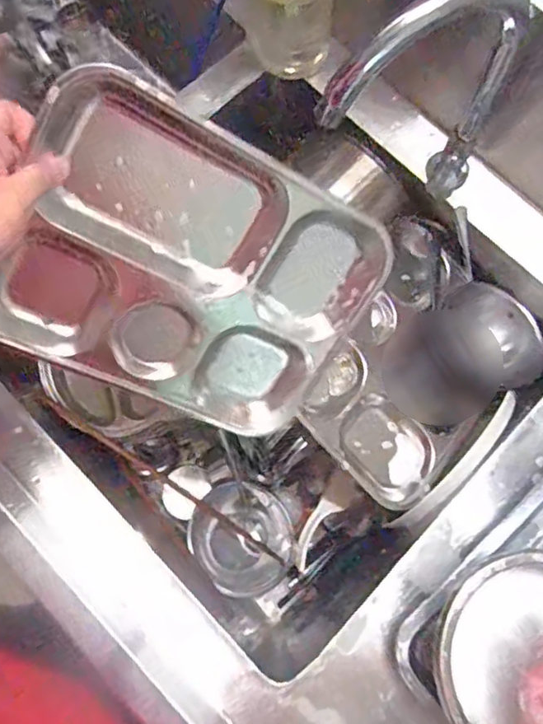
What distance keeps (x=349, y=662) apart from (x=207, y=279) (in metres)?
0.392

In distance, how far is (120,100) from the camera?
0.425 meters

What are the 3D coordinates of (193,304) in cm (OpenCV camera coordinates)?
(-6.7, -5.0, 52.2)

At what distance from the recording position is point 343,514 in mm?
750

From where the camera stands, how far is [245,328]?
1.778 ft

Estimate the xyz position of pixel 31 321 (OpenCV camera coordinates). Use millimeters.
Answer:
(-192, -33, 493)

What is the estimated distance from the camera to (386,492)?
67.1 centimetres

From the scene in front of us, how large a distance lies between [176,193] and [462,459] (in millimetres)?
408

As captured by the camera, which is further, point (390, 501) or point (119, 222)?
point (390, 501)

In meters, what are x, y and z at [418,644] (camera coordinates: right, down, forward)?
(0.134, 0.256, 0.564)

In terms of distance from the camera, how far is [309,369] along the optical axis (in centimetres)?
56.8

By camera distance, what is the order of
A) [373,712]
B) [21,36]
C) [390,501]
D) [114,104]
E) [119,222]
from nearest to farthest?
1. [114,104]
2. [119,222]
3. [373,712]
4. [390,501]
5. [21,36]

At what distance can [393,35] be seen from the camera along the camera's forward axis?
402mm

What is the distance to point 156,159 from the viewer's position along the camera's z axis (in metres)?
0.461

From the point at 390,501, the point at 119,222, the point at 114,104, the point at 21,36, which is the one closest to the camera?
the point at 114,104

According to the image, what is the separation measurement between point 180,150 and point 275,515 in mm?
512

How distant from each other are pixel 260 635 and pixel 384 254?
0.568 meters

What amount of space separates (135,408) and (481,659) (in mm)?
459

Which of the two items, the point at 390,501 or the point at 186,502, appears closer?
the point at 390,501

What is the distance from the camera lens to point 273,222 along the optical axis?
1.620 feet

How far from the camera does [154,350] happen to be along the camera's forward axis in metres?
0.532

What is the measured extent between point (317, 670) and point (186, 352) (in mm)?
333
